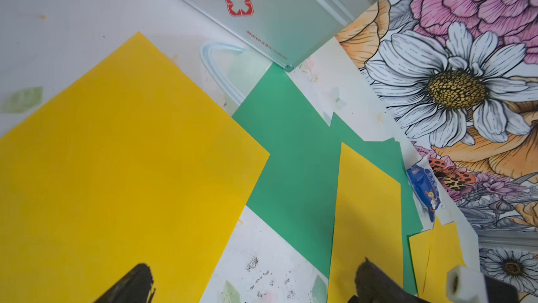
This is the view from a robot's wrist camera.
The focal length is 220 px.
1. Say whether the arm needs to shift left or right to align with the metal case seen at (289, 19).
Right.
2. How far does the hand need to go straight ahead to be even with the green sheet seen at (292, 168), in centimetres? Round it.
Approximately 21 centimetres.
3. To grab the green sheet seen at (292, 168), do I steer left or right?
Right.
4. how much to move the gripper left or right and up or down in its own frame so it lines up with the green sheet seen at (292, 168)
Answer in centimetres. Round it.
Right: 5 centimetres; down: 7 centimetres.
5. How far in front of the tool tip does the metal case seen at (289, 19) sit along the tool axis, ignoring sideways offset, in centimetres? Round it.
Approximately 25 centimetres.
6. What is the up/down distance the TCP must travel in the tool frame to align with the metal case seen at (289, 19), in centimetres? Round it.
Up: 11 centimetres.
